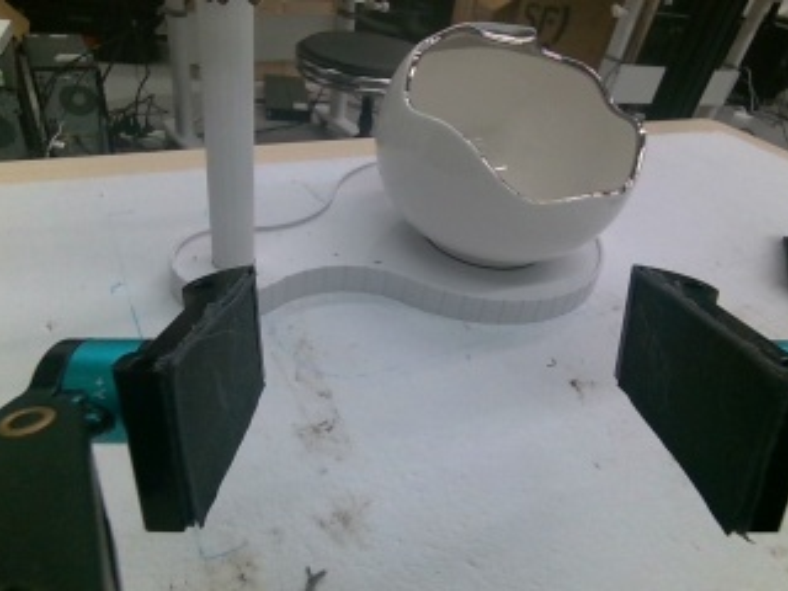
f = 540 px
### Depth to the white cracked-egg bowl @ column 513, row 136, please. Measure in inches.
13.0 in

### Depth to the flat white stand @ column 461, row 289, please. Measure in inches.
10.6 in

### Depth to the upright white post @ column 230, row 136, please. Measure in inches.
8.5 in

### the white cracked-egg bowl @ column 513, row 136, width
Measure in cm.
12.5 cm

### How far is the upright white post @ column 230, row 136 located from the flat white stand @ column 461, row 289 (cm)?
12.9 cm

